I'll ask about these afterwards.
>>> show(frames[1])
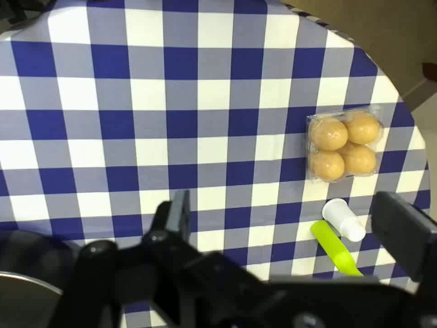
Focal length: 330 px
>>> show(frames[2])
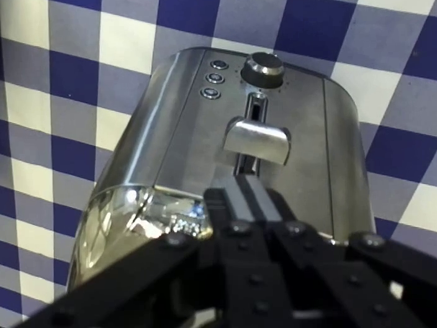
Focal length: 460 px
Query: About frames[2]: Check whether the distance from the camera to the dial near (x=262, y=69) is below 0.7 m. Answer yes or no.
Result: yes
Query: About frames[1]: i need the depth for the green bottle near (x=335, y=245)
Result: roughly 0.527 m
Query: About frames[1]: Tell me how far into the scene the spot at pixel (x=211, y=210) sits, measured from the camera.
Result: roughly 0.539 m
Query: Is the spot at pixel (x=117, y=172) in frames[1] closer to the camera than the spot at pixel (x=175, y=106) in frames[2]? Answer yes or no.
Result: no
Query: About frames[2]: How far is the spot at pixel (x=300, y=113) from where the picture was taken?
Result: roughly 0.277 m
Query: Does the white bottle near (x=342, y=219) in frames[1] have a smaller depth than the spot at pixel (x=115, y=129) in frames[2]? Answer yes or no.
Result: no
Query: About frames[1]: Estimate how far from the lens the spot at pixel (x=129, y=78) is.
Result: roughly 0.433 m
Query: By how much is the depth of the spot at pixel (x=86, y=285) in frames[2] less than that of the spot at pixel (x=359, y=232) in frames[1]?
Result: 0.411 m
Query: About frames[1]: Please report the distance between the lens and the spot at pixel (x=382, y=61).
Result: roughly 1.346 m
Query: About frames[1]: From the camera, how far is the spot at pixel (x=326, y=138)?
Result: roughly 0.459 m
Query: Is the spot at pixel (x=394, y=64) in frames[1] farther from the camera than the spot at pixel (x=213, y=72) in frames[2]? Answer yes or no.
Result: yes
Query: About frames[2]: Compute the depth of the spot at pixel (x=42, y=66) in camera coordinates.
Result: roughly 0.369 m
